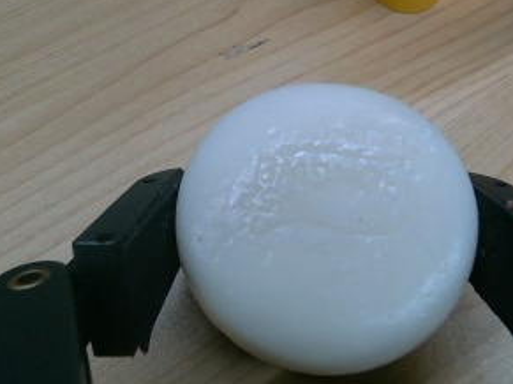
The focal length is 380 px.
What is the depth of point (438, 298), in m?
0.070
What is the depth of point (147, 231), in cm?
7.3
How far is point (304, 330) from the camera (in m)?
0.069
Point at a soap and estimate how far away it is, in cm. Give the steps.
Position in the image: (327, 206)
Edges: (177, 228), (476, 228)
Apparent size = 476 - 177 = 299 px
Actual size ~ 6.0 cm
Depth = focal length * actual size / apparent size = 380 * 6.0 / 299 = 7.6 cm
